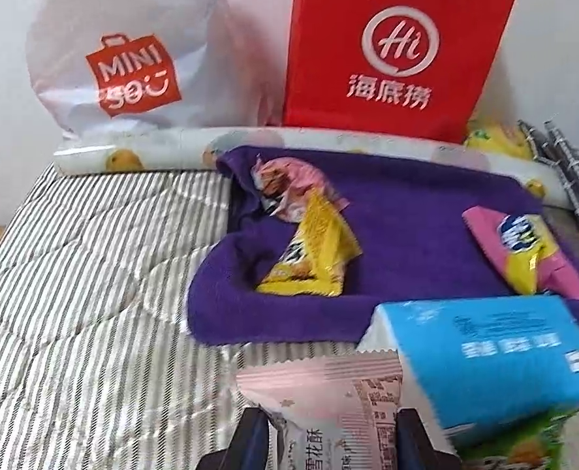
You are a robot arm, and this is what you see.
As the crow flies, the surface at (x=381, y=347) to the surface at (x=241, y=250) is 0.129 m.
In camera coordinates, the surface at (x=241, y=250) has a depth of 0.298 m.
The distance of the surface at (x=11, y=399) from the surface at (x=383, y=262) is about 0.313 m.
